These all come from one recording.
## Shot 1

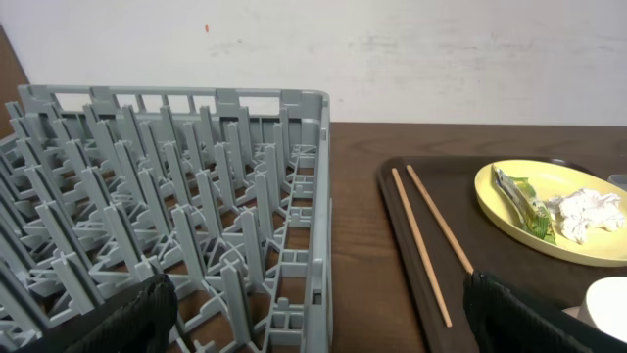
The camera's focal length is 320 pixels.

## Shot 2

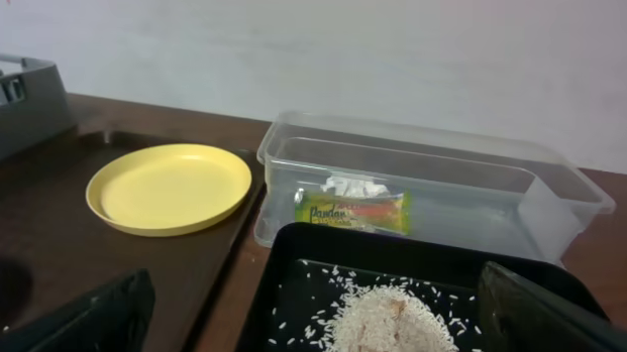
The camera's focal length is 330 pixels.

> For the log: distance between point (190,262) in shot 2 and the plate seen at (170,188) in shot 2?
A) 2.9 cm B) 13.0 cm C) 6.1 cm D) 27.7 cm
B)
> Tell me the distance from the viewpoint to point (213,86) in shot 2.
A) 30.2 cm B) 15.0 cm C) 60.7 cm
C)
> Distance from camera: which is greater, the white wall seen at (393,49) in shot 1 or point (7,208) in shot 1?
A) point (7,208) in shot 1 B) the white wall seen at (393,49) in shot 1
B)
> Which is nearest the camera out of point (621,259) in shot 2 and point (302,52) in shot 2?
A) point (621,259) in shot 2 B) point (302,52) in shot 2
A)
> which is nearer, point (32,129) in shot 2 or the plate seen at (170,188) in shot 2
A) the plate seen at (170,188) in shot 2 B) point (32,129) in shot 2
A)
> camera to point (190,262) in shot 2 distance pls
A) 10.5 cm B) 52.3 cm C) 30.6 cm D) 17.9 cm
C)
